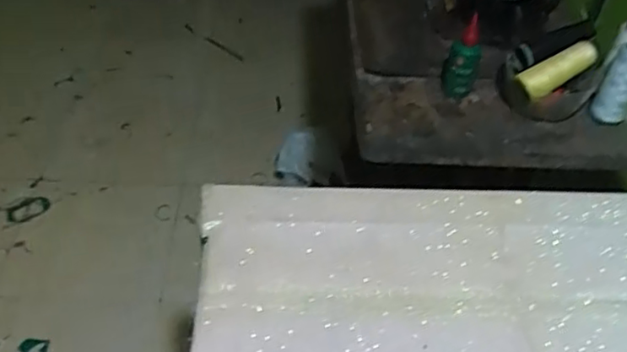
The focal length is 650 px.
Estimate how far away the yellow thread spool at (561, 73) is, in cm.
86.6
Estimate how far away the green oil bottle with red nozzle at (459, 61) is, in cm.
89.2
